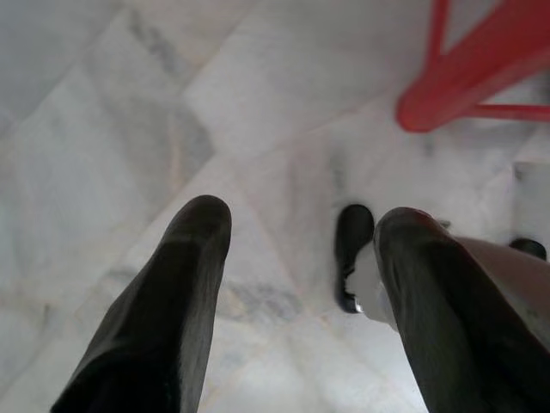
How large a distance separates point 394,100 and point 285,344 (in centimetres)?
50.0

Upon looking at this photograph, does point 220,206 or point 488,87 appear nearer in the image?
point 220,206

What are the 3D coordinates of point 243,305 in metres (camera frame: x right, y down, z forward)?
(-0.066, 0.194, 0.674)

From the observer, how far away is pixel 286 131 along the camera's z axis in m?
0.655

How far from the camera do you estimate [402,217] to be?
9.7 centimetres

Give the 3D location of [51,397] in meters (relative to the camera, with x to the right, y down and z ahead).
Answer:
(-0.473, 0.402, 0.727)

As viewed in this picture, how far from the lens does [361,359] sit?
658 millimetres

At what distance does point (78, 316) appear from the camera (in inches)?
28.01

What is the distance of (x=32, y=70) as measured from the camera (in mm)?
774

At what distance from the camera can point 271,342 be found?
0.672m

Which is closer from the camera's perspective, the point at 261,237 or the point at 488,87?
the point at 488,87

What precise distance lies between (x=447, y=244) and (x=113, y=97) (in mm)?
751

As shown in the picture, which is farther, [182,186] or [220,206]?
[182,186]

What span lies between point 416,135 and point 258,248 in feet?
1.172

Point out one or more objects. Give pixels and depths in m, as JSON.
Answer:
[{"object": "marble floor", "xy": [129, 104], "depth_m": 0.687}]

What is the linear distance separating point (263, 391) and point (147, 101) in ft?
1.992

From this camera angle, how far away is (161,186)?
2.242ft

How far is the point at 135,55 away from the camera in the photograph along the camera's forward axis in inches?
26.98
